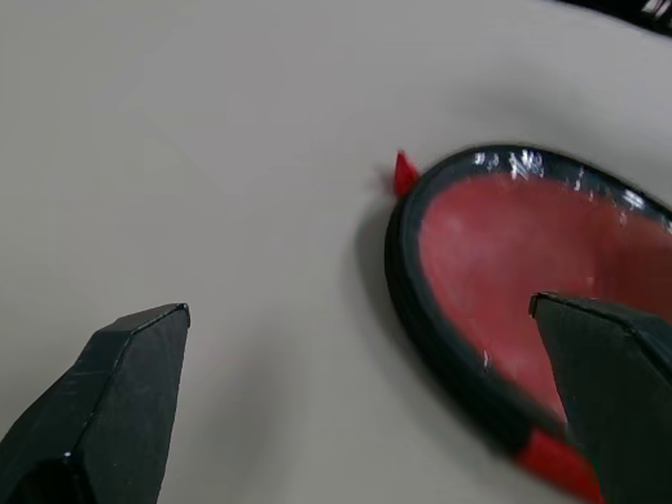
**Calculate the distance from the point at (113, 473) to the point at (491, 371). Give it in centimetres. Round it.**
~14 centimetres.

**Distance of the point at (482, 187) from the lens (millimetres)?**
~259 millimetres.

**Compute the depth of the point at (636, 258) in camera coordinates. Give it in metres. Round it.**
~0.26 metres.

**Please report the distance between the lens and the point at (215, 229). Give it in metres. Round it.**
~0.22 metres.

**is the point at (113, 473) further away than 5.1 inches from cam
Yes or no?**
No.

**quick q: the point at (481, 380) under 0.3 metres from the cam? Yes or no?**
Yes.

